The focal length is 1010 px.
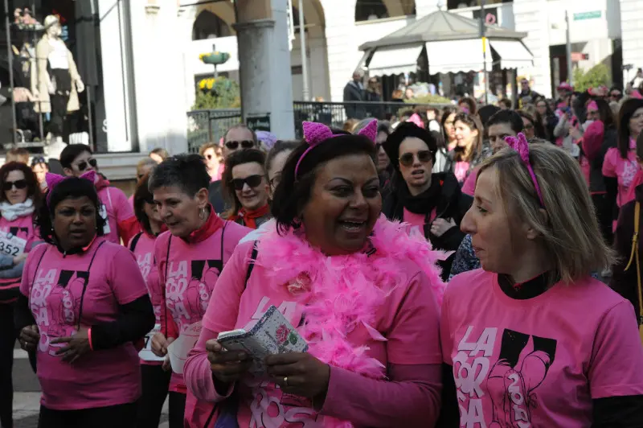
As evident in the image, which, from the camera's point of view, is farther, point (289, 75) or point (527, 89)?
point (527, 89)

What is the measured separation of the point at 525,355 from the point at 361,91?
20686 millimetres

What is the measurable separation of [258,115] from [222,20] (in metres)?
36.5

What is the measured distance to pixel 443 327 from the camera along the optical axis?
303 centimetres

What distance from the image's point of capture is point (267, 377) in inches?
121

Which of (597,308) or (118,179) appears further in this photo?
(118,179)

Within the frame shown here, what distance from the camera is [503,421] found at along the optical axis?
2.78m

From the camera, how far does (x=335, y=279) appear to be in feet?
10.2

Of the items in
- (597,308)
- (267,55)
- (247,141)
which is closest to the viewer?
(597,308)

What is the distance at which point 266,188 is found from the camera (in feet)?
18.5

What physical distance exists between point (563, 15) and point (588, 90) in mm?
26574

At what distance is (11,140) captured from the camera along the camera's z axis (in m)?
14.0

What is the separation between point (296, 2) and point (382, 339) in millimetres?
44525

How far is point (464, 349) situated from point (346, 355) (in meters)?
0.35

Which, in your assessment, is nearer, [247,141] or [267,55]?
[247,141]

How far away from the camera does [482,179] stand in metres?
2.98

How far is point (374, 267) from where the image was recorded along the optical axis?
312cm

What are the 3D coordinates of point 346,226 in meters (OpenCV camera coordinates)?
(0.08, 0.04, 3.12)

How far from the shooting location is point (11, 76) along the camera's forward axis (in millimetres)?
13930

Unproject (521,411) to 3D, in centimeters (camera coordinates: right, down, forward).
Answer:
(54, 53, 273)

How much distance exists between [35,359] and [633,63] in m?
40.9

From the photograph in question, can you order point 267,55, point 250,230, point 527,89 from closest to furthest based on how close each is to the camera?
1. point 250,230
2. point 267,55
3. point 527,89

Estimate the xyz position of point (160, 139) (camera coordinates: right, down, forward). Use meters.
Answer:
(-2.36, -1.09, 14.77)
